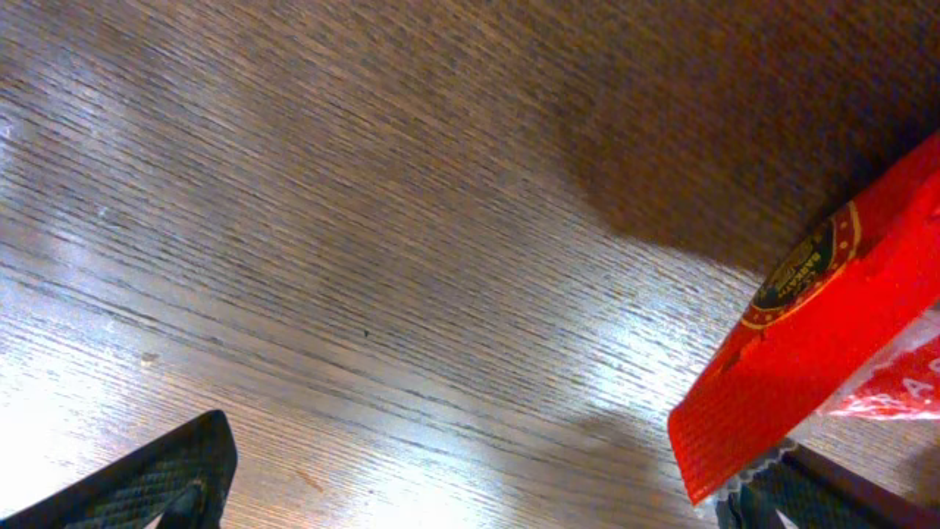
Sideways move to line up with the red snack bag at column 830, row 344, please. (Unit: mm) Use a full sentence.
The left-right offset of the red snack bag at column 830, row 344 with respect to the end effector is 57 millimeters to the right.
